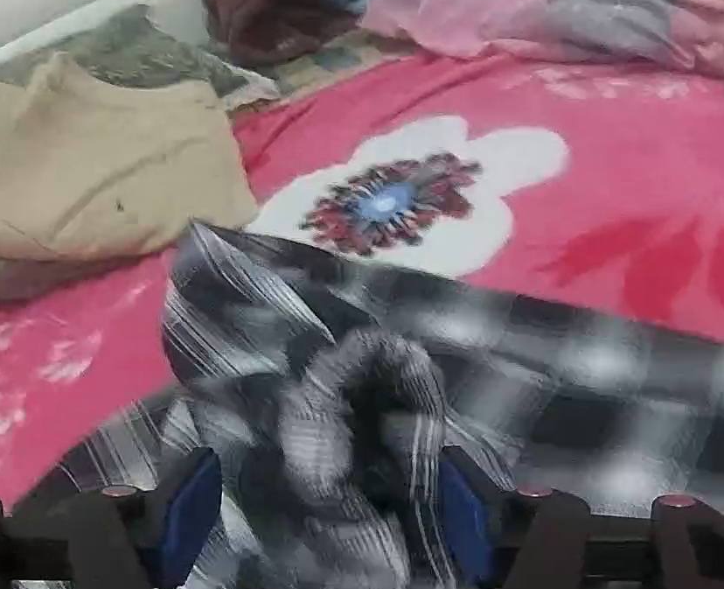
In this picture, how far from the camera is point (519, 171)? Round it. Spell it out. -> forty-two centimetres
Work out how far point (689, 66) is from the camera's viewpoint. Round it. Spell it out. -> forty-seven centimetres
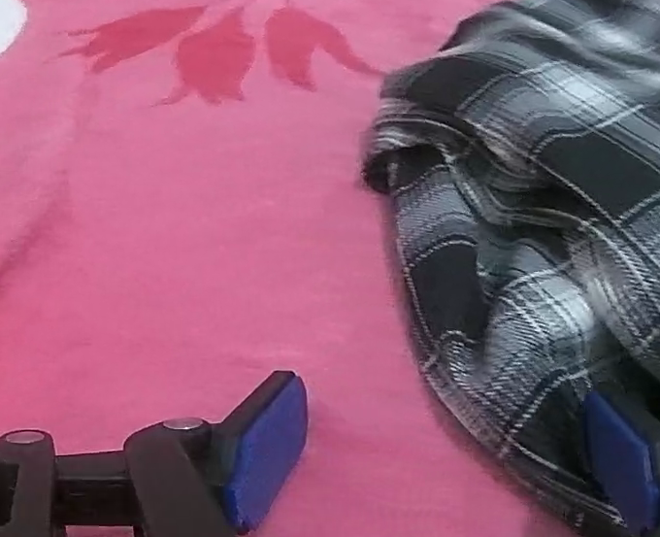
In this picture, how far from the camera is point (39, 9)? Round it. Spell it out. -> thirty-one centimetres
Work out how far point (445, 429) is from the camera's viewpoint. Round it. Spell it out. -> seventeen centimetres
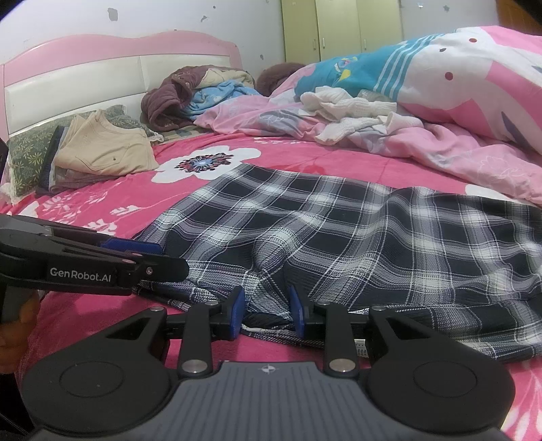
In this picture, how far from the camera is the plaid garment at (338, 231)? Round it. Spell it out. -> twenty-three centimetres
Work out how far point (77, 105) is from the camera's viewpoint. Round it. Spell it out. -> sixty-seven centimetres
